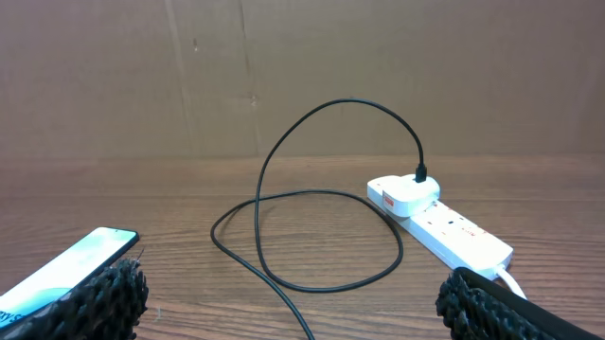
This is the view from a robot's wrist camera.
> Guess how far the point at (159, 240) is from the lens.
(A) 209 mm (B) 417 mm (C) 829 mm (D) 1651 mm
B
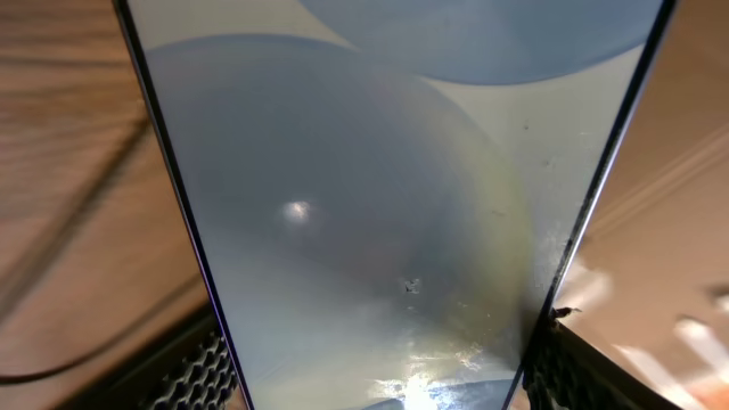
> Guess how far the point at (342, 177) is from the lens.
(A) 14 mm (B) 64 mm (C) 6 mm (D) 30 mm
B
